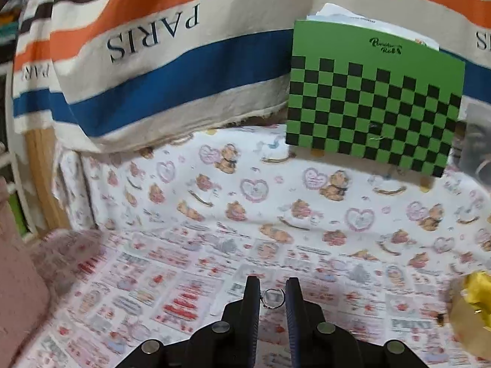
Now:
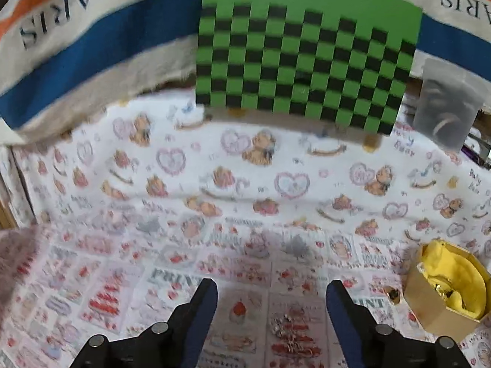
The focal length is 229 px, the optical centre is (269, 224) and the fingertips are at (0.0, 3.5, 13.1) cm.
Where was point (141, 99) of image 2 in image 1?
[228, 131]
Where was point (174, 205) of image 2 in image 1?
[249, 230]
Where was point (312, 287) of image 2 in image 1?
[372, 308]
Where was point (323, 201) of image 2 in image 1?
[383, 235]
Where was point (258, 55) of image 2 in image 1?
[341, 105]
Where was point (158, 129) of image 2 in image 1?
[244, 160]
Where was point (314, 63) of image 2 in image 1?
[384, 115]
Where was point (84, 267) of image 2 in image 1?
[158, 275]
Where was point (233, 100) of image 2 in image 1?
[317, 142]
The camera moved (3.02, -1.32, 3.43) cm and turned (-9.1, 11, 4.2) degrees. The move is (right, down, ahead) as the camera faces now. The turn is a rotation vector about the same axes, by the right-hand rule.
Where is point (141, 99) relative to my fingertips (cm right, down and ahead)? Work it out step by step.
In image 1: (228, 131)
Lens distortion: too large to triangulate
Estimated depth ≈ 18.7 cm
Right of the camera ≈ -13.4 cm
Down from the camera ≈ -13.1 cm
From the fingertips = (right, down, depth) − fingertips = (-13.4, -13.1, 18.7) − (0.0, 3.5, 13.1) = (-13.4, -16.6, 5.6) cm
Between the fingers? no
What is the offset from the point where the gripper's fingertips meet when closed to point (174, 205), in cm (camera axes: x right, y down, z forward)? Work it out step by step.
In image 1: (249, 230)
Lens distortion: too large to triangulate
Estimated depth ≈ 26.6 cm
Right of the camera ≈ -11.7 cm
Down from the camera ≈ -2.3 cm
From the fingertips = (right, down, depth) − fingertips = (-11.7, -2.3, 26.6) − (0.0, 3.5, 13.1) = (-11.7, -5.8, 13.5) cm
Between the fingers? no
